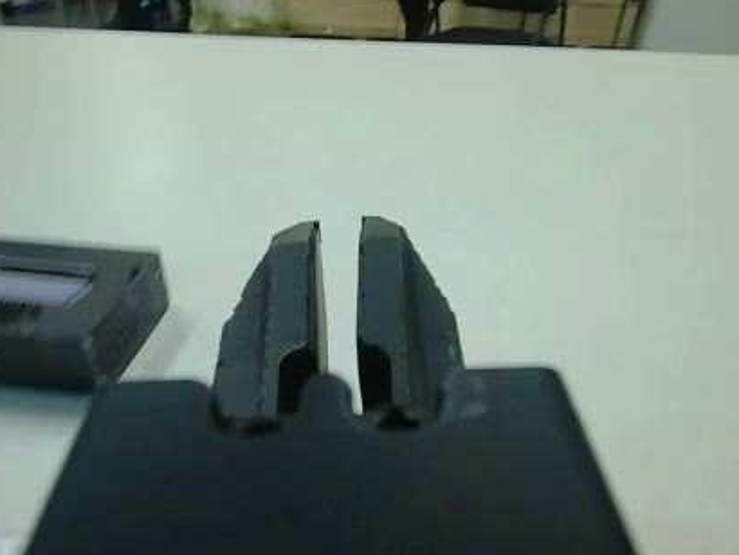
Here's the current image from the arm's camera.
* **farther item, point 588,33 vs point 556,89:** point 588,33
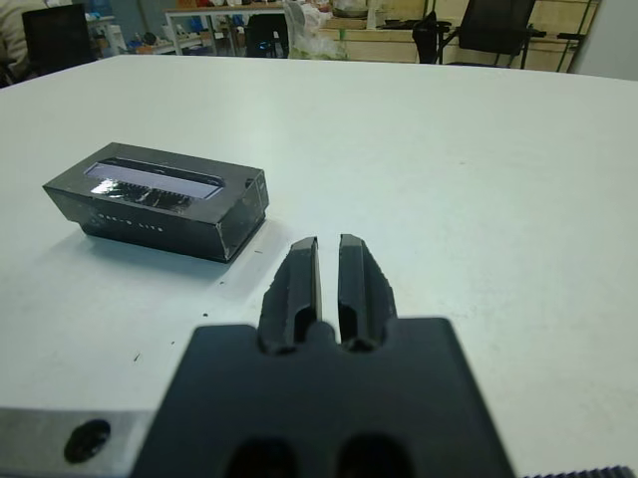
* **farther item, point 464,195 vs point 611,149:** point 611,149
